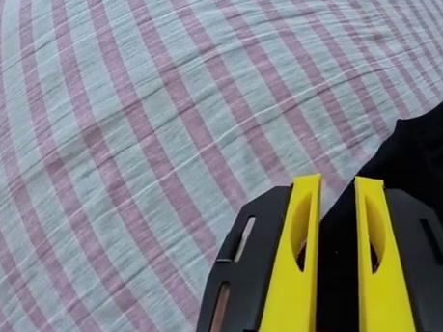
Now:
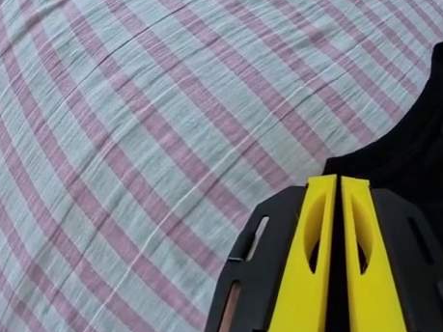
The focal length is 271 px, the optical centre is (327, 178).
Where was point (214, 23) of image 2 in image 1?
[308, 2]
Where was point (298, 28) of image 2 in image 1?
[366, 27]
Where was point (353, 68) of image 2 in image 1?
[400, 66]
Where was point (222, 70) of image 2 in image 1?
[310, 35]
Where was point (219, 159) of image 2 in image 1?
[298, 92]
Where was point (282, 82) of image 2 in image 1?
[351, 58]
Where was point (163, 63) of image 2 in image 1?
[266, 14]
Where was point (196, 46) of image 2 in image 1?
[293, 12]
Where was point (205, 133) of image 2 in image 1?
[291, 71]
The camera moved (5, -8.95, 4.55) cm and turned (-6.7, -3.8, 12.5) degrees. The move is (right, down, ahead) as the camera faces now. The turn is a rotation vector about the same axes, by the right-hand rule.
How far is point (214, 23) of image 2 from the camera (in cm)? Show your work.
Match in image 1: (308, 2)
Lens distortion: too large to triangulate
Depth ~ 21.1 cm
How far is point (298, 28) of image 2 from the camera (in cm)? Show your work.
Match in image 1: (366, 27)
Lens distortion: too large to triangulate
Depth ~ 23.8 cm
